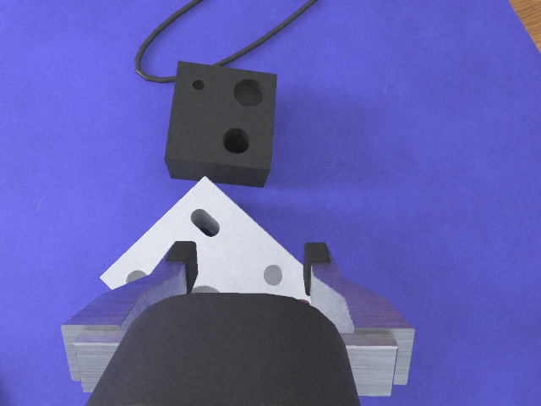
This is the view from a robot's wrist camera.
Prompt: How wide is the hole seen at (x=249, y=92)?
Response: 0.020 m

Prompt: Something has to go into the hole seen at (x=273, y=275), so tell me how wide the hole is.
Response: 0.011 m

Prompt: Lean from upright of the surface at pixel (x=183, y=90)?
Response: 90 degrees

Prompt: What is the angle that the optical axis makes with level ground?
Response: 74 degrees

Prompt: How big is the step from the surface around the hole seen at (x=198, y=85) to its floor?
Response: 0.004 m

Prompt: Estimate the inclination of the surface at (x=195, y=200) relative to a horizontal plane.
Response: 0 degrees

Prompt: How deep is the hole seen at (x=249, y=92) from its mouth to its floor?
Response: 0.007 m

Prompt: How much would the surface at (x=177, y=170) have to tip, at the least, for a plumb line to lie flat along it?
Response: 0 degrees

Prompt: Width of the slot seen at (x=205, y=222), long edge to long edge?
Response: 0.009 m

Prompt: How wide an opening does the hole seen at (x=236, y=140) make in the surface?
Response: 0.017 m

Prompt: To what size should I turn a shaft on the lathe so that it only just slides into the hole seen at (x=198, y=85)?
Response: 0.007 m

